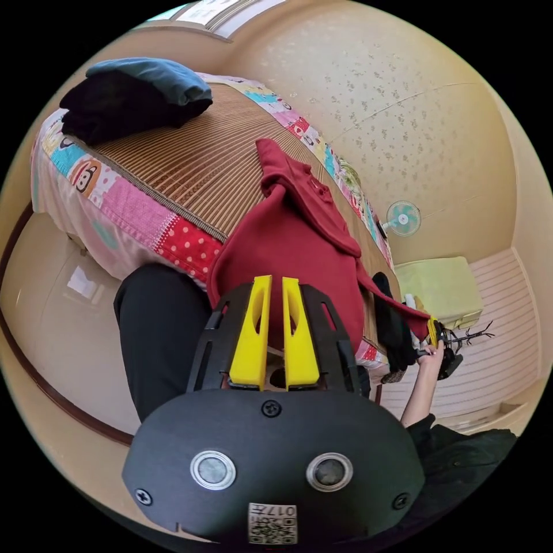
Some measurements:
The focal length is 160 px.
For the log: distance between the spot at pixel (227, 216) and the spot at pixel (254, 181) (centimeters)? roughly 14.9 cm
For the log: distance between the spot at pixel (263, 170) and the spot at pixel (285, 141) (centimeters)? roughly 37.7 cm
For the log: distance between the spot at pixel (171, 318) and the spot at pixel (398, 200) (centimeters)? roughly 217.2 cm
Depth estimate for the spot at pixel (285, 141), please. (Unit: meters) About 0.546 m.
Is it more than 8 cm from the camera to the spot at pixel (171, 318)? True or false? True.
